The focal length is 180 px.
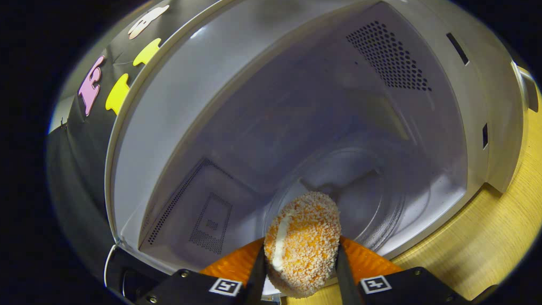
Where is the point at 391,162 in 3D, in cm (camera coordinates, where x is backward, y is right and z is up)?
(-17.0, 14.6, -1.1)

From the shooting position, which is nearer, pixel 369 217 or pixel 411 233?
pixel 411 233

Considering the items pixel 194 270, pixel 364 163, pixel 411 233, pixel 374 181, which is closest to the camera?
pixel 411 233

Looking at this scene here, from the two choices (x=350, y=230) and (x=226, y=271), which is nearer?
(x=226, y=271)

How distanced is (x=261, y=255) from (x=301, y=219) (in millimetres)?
43

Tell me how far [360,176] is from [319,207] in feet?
0.379

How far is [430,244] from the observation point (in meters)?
0.089

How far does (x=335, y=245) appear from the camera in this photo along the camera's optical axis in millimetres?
97

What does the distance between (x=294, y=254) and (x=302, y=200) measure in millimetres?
47

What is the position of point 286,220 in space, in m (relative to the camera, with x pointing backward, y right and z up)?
(-0.112, 0.010, -0.055)

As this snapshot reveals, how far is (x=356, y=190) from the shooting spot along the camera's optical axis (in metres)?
0.186

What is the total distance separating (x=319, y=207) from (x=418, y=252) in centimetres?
13.6

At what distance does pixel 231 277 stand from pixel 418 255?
18.2 centimetres

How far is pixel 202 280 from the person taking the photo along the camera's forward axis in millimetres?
57

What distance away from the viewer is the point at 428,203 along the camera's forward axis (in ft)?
0.326

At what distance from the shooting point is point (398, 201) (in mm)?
131

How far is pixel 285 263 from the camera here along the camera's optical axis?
0.091m

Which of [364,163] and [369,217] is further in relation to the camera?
[364,163]

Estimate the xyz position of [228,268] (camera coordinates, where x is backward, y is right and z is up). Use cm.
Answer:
(-7.9, -3.0, -7.8)

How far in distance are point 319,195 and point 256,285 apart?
8.9 cm

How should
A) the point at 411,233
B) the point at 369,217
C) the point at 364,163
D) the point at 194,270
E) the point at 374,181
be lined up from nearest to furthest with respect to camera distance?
the point at 411,233, the point at 194,270, the point at 369,217, the point at 374,181, the point at 364,163

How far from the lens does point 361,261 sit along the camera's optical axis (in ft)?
0.240

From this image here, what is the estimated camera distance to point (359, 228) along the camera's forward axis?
146 mm
